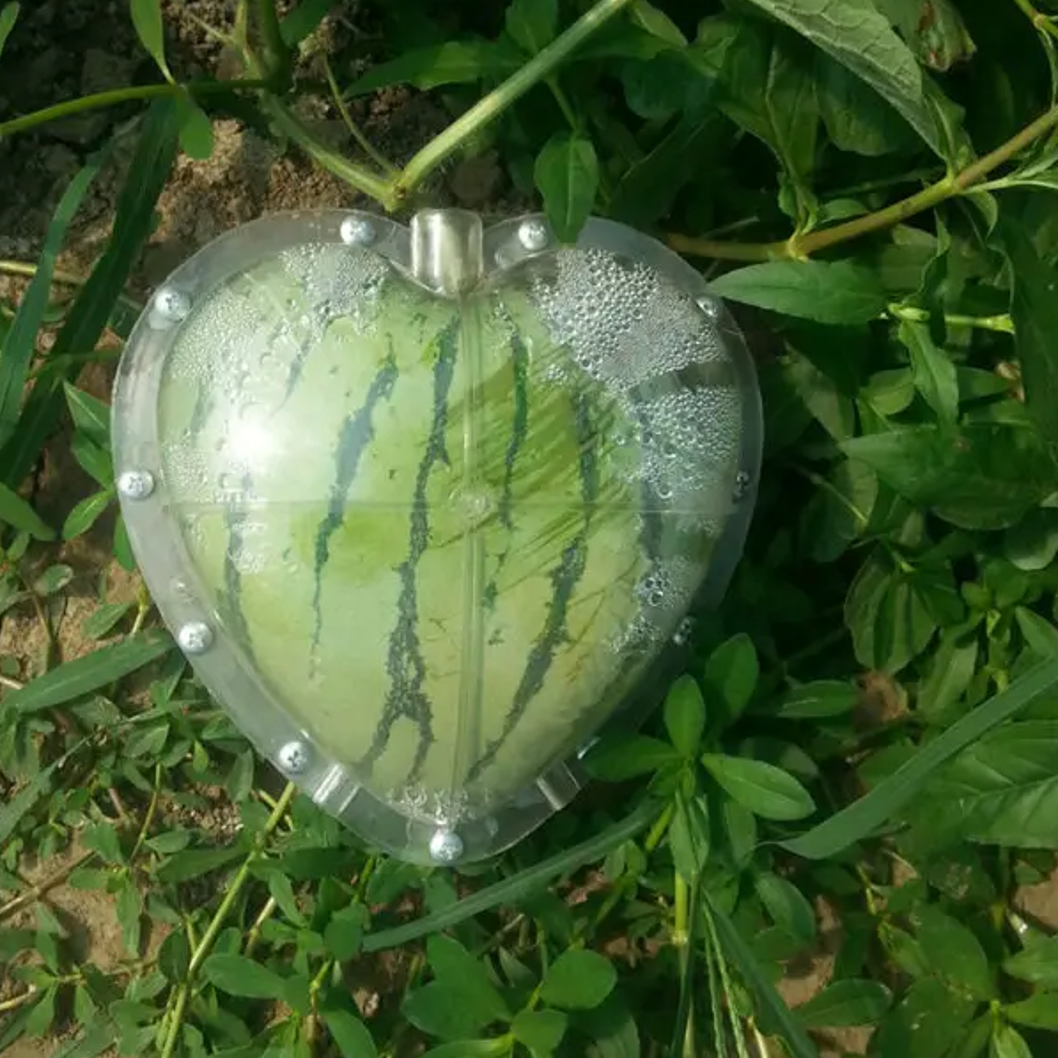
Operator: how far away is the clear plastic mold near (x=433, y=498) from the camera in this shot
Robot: 585 mm
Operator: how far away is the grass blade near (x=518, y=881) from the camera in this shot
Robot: 632 mm
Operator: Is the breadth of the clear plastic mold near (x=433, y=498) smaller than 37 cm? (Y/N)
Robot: Y
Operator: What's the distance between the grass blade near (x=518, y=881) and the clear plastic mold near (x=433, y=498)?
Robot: 133 mm
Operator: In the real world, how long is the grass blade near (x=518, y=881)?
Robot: 104 mm
